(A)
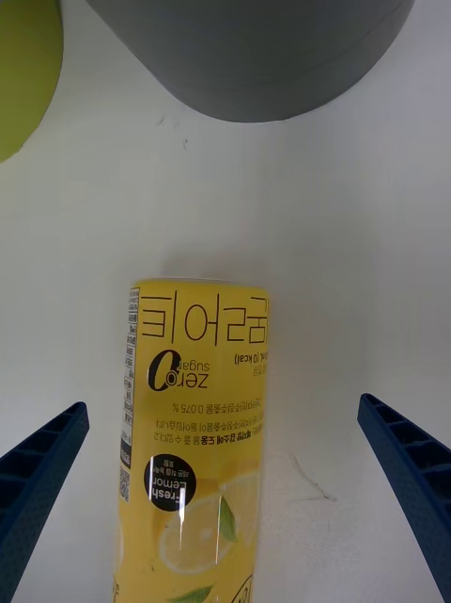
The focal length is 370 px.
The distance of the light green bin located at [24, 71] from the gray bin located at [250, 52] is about 15 centimetres.
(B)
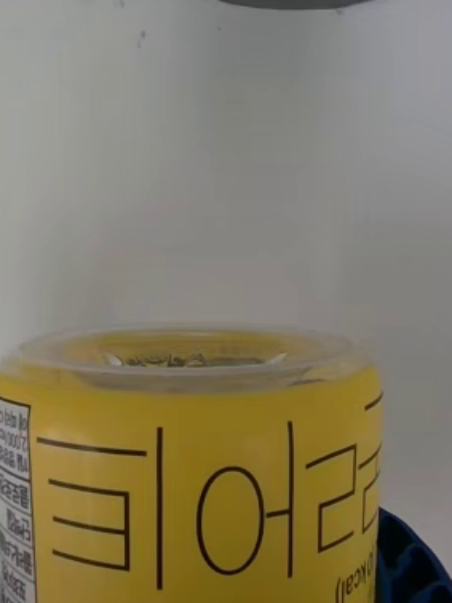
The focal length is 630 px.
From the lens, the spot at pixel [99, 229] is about 18 centimetres away.
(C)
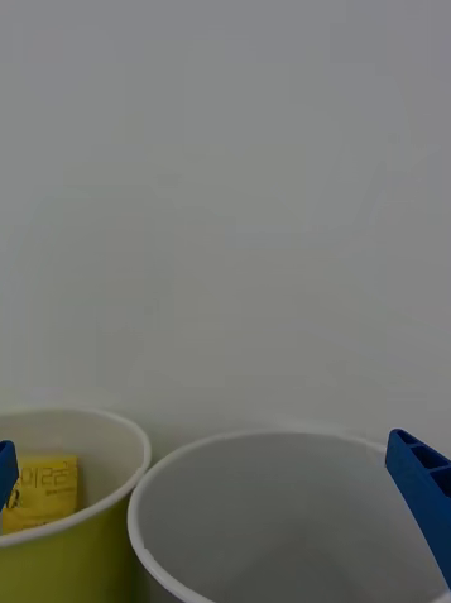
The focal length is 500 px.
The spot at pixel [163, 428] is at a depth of 44 centimetres.
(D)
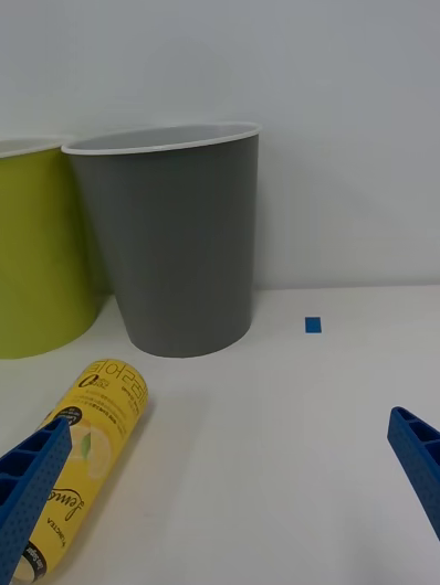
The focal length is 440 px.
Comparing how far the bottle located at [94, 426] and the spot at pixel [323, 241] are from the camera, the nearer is the bottle located at [94, 426].
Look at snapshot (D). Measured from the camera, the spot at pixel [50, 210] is 46 centimetres away.
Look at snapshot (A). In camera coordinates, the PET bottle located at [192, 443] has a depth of 14 centimetres.
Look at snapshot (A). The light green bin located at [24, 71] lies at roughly 21 centimetres from the camera.
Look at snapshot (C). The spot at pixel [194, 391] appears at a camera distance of 43 centimetres.
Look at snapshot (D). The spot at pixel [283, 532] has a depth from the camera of 29 centimetres.
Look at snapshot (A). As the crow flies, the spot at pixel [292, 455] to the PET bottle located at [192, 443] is 7 centimetres.
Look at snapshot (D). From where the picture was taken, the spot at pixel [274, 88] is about 52 centimetres away.
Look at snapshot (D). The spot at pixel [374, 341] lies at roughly 49 centimetres from the camera.
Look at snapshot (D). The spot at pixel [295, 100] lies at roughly 52 centimetres from the camera.
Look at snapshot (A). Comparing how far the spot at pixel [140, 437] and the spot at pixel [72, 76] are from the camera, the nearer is the spot at pixel [140, 437].
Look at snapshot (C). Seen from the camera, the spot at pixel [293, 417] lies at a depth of 41 centimetres.
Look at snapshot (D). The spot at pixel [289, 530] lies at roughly 29 centimetres from the camera.
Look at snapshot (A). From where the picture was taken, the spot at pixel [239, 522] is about 15 centimetres away.
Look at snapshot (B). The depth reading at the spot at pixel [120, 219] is 18 centimetres.
